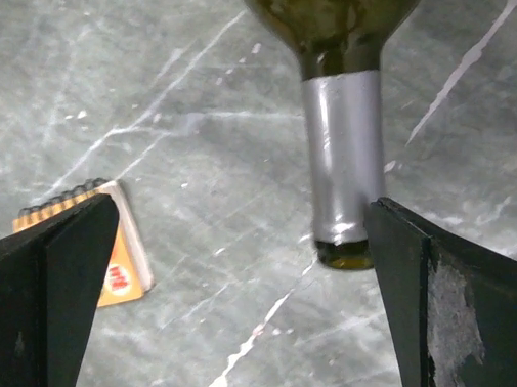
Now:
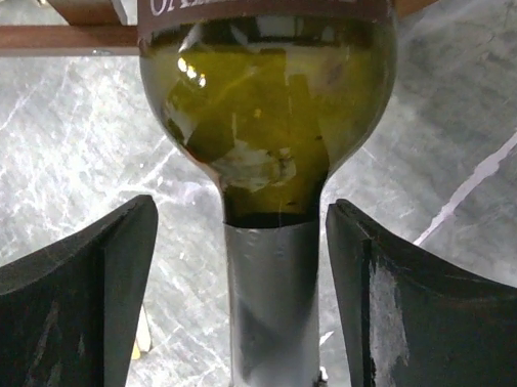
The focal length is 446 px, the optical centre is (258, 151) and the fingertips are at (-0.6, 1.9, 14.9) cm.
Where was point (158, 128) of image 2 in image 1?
[152, 65]
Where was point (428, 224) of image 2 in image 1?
[427, 110]
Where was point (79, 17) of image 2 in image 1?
out of view
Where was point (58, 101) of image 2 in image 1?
[26, 57]
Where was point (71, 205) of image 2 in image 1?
[46, 161]
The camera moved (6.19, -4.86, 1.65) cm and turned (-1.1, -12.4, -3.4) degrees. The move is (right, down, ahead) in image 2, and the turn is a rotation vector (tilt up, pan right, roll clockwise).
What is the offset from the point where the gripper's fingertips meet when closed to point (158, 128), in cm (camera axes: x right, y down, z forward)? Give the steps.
In image 1: (152, 65)
Lens distortion: small
Without the rotation = (152, 65) rotated by (1.1, 12.4, 3.4) degrees = (256, 55)
Disparity in x = 256 - 158 = 98 px
Pixels from centre = 256 - 258 = -2 px
Depth = (focal length * move right - pixels from centre * move ahead) / disparity = (446 * 6.19 - (-2) * 1.65) / 98 = (2760.74 - (-3.3)) / 98 = 2764.04 / 98 = 28.2 cm
Right of the camera = (x - centre x) * depth / focal length = (158 - 258) * 28.2 / 446 = -6.3 cm
Down from the camera = (y - centre y) * depth / focal length = (128 - 151) * 28.2 / 446 = -1.5 cm
Offset = (right, down, depth) - fingertips = (-6.3, -1.5, 28.2) - (-0.6, 1.9, 14.9) = (-5.7, -3.4, 13.3) cm
Would closing now pinch that exact spot? no
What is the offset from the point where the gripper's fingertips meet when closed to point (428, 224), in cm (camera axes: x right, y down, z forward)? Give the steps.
In image 1: (427, 110)
Lens distortion: small
Without the rotation = (427, 110) rotated by (1.1, 12.4, 3.4) degrees = (553, 110)
Disparity in x = 553 - 428 = 125 px
Pixels from centre = 553 - 258 = 295 px
Depth = (focal length * move right - pixels from centre * move ahead) / disparity = (446 * 6.19 - 295 * 1.65) / 125 = (2760.74 - 486.75) / 125 = 2273.99 / 125 = 18.2 cm
Right of the camera = (x - centre x) * depth / focal length = (428 - 258) * 18.2 / 446 = 6.9 cm
Down from the camera = (y - centre y) * depth / focal length = (224 - 151) * 18.2 / 446 = 3.0 cm
Offset = (right, down, depth) - fingertips = (6.9, 3.0, 18.2) - (-0.6, 1.9, 14.9) = (7.5, 1.1, 3.3) cm
Would closing now pinch that exact spot? no
